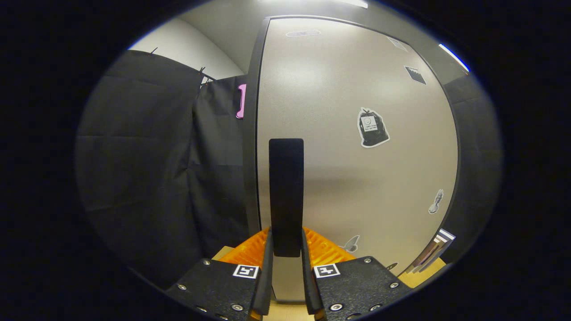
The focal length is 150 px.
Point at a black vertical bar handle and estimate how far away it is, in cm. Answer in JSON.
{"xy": [286, 147], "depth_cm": 11.4}
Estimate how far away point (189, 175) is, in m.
0.82
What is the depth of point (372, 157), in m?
0.15
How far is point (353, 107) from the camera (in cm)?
14.8
